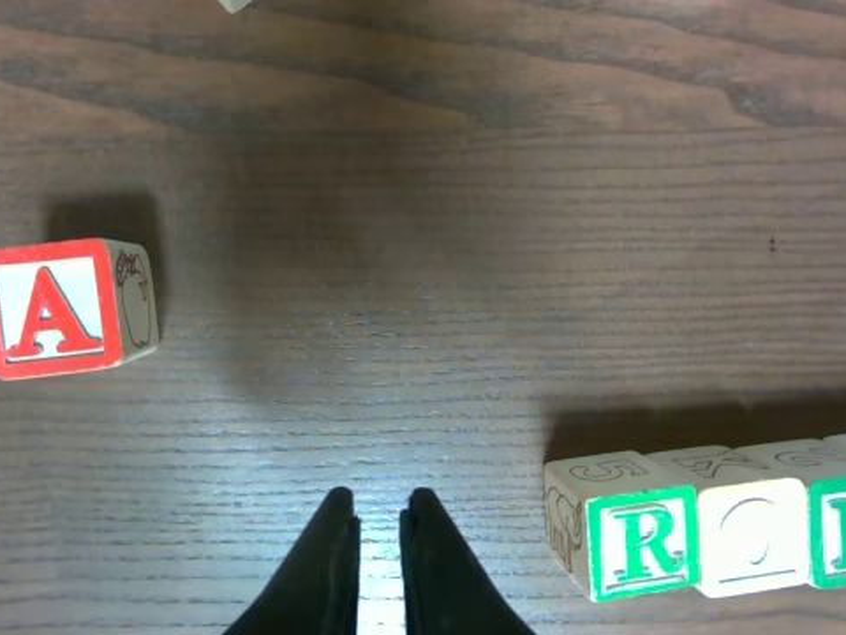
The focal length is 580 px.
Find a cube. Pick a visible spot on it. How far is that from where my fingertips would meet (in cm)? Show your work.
Where the fingertips would meet: pixel (370, 520), depth ≈ 9.5 cm
Cube: pixel (753, 522), depth ≈ 14.8 cm
Ahead = object depth − fingertip depth = 14.8 − 9.5 = 5.3 cm
Right of the fingertips ≈ 9.9 cm
Down from the fingertips ≈ 2.0 cm
Total distance = √(ahead² + right² + down²) = √(5.3² + 9.9² + 2.0²) = 11.4 cm
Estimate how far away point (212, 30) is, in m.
0.16
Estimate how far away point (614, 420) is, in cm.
17.6
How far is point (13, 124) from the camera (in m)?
0.16
